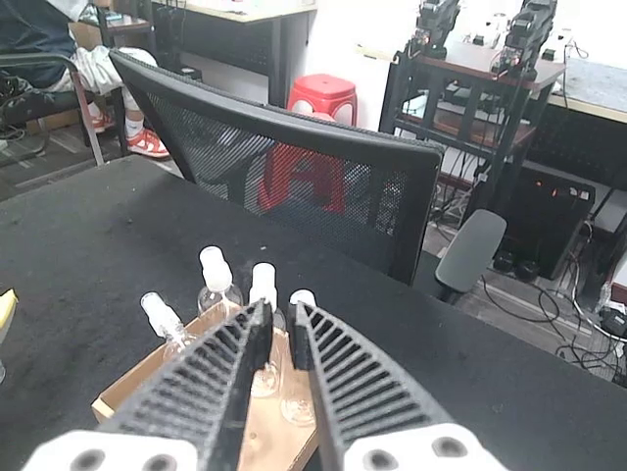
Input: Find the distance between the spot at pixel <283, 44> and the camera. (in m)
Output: About 2.023 meters.
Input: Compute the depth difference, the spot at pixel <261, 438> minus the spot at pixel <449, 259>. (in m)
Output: About -0.322 meters.
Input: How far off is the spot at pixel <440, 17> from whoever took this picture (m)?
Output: About 1.016 meters.
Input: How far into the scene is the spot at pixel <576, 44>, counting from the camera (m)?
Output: About 1.321 meters.
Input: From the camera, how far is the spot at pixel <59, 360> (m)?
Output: About 0.428 meters.
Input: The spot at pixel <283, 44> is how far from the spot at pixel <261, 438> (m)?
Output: About 1.942 meters.
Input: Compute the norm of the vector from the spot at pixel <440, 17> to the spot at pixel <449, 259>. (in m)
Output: About 0.627 meters.
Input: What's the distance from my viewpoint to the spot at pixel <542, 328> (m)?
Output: About 1.297 meters.
